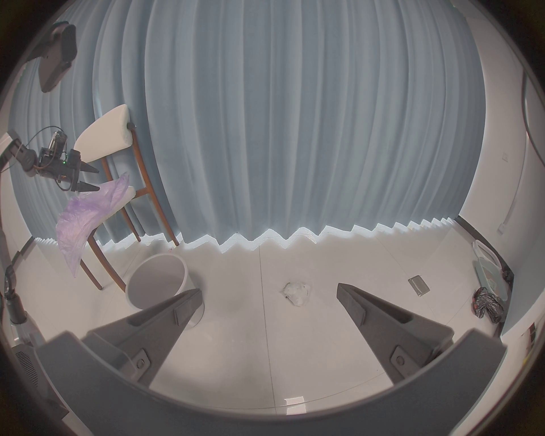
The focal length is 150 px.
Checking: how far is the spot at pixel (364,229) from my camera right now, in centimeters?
Roughly 91 cm from the viewpoint.
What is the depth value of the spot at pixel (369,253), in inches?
Maybe 29 in.
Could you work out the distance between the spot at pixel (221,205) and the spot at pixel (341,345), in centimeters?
Estimated: 77 cm.
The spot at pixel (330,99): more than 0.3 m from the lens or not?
yes
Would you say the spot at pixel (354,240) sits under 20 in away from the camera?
no
